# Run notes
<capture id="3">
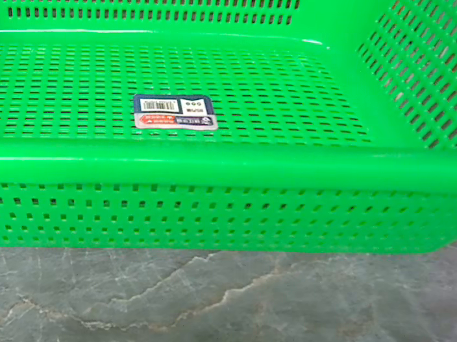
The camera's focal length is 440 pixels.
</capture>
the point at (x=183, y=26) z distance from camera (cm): 35
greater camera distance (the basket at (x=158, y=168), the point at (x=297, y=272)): point at (x=297, y=272)
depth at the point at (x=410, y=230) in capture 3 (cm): 23
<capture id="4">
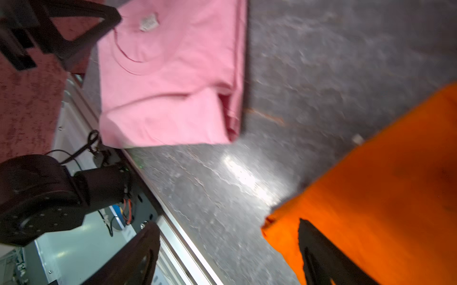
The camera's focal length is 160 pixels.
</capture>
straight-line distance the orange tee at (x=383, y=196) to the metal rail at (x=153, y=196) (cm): 27
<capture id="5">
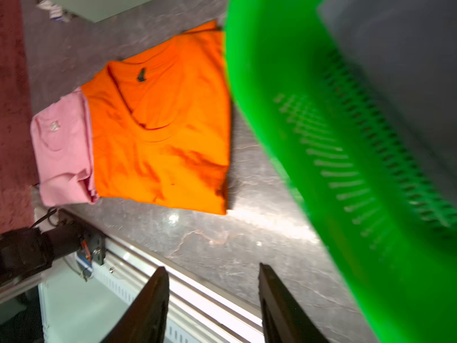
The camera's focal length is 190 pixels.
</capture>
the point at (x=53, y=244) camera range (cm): 36
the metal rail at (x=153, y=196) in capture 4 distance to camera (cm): 26
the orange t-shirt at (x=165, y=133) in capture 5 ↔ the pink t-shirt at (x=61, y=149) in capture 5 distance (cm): 33
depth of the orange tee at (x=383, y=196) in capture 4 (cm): 12
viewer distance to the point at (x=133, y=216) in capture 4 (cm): 27
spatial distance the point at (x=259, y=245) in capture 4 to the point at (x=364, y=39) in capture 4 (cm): 21
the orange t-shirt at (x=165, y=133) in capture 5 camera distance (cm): 26
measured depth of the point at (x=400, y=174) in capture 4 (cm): 12
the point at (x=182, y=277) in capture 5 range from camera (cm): 29
